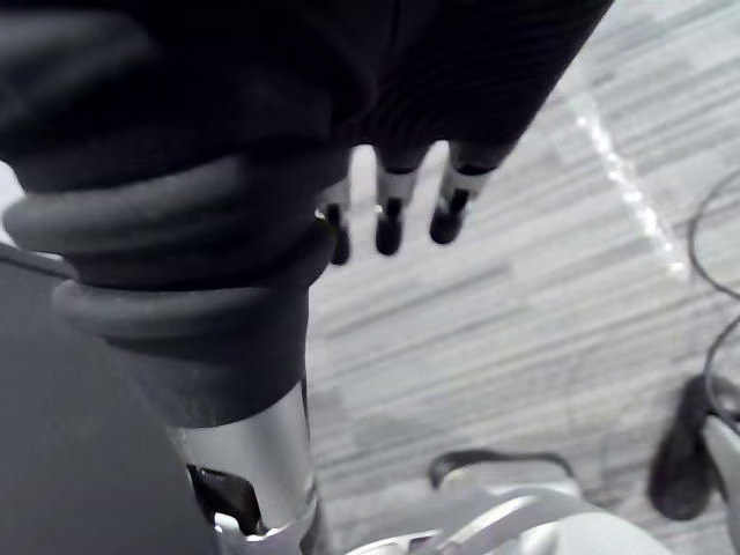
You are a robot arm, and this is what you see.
Using depth, how far is pixel <356, 463> from pixel <526, 310> (mm)?
I'd say 368 millimeters.
Where along the depth axis is pixel <201, 417>, counting from the camera (mm)?
77 millimeters from the camera.
Estimate the distance from the camera to pixel <474, 382>. Measure in mm.
The depth is 545 millimeters.
Any idea how far pixel <697, 94> is from pixel <474, 382> (mm)?
543 millimeters
how far away is pixel <697, 94> from the camera in this shot
Measure in mm.
Approximately 507 millimeters.
distance from pixel <675, 220> to pixel <201, 417> (mm)?
I'd say 652 millimeters.
